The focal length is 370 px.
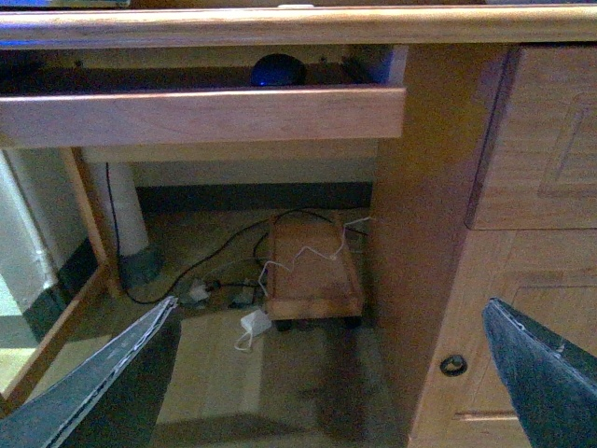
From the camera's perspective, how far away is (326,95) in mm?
339

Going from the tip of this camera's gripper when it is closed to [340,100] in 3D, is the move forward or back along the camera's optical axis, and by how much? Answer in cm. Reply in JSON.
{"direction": "forward", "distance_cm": 24.2}

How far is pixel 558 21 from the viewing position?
0.313 metres

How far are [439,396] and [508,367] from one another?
1.941 ft

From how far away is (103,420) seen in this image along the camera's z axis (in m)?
0.068

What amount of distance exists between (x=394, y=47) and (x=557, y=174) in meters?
0.224

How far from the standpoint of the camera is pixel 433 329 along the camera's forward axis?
55.0 centimetres

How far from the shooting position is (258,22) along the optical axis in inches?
11.77

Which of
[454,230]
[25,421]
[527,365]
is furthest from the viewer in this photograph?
[454,230]

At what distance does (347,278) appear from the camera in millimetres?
1046

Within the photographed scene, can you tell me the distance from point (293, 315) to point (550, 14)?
2.648 feet

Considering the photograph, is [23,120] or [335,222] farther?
[335,222]

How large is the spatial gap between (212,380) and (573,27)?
34.03 inches

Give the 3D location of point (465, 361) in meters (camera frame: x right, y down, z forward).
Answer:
(0.253, 0.202, 0.559)

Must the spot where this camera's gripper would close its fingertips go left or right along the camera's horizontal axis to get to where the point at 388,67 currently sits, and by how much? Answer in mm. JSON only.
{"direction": "right", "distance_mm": 84}

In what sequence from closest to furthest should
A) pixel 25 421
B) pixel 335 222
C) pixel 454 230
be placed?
pixel 25 421 → pixel 454 230 → pixel 335 222

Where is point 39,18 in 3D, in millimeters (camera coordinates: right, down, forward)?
(-209, -169, 297)

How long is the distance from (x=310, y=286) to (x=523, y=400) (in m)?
0.944

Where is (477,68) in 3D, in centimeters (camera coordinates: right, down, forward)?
(19.2, -17.2, 39.6)

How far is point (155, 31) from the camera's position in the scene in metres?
0.301

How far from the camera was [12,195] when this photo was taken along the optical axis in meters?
0.850

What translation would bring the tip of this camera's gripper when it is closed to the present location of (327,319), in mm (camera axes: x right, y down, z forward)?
(69, 218, 881)

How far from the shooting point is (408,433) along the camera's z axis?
674 mm

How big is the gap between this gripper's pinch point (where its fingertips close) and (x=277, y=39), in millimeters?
274

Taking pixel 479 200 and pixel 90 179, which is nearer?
pixel 479 200

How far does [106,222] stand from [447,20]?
0.975 metres

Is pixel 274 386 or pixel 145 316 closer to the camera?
pixel 145 316
